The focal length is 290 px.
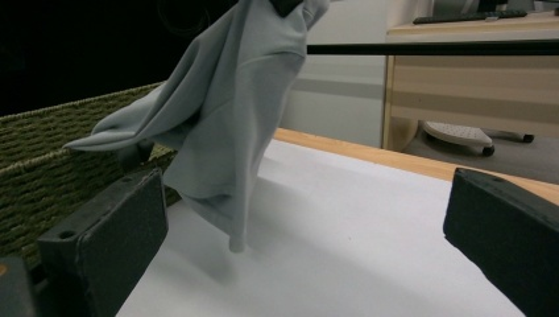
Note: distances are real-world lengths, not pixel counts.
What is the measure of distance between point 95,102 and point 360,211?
1.605 ft

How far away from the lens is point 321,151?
507 millimetres

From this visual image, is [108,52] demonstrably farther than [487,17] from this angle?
No

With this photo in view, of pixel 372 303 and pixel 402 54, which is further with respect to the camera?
pixel 402 54

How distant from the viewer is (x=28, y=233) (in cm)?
28.3

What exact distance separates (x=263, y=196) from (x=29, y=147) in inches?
15.47

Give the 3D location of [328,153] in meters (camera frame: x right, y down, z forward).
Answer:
(0.086, -0.007, 0.497)

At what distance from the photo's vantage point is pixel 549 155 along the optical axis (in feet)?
5.057

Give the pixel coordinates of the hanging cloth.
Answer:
(231, 124)

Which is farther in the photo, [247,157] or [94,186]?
[94,186]

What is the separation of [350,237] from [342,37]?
51.04 inches

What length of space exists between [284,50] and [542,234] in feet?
0.544

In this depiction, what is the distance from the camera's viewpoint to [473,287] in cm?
24.2

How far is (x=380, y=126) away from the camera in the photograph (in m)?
1.468

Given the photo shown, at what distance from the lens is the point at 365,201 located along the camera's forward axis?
36.3 centimetres

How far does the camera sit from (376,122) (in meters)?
1.468

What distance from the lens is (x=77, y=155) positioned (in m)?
0.299

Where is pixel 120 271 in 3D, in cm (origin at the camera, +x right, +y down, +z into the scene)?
(-3.7, 2.7, 6.7)
